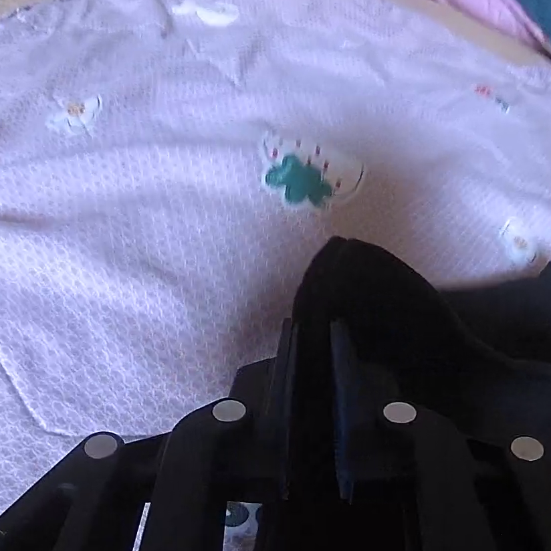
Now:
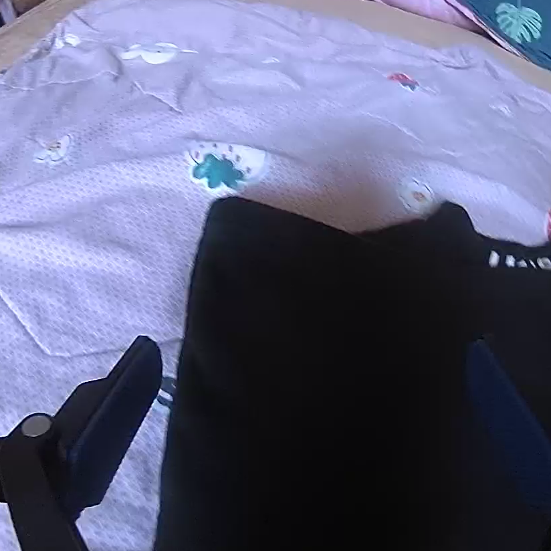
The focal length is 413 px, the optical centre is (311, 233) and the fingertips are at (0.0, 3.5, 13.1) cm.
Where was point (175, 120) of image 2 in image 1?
[238, 98]
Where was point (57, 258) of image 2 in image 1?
[63, 279]
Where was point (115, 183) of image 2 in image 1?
[155, 175]
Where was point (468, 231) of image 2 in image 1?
out of view
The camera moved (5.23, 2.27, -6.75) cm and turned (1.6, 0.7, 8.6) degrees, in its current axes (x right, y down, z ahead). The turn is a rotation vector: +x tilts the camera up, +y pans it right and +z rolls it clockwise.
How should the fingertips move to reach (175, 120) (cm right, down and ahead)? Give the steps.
Match in image 1: (238, 98)
Lens distortion: too large to triangulate
Estimated depth ≈ 32.5 cm
Right of the camera ≈ -11.5 cm
Down from the camera ≈ -9.5 cm
From the fingertips = (right, down, depth) − fingertips = (-11.5, -9.5, 32.5) − (0.0, 3.5, 13.1) = (-11.5, -13.0, 19.4) cm
Between the fingers? no
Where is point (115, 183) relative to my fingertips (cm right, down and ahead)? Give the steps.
Match in image 1: (155, 175)
Lens distortion: too large to triangulate
Estimated depth ≈ 25.5 cm
Right of the camera ≈ -13.3 cm
Down from the camera ≈ -3.4 cm
From the fingertips = (right, down, depth) − fingertips = (-13.3, -3.4, 25.5) − (0.0, 3.5, 13.1) = (-13.3, -6.9, 12.4) cm
Between the fingers? no
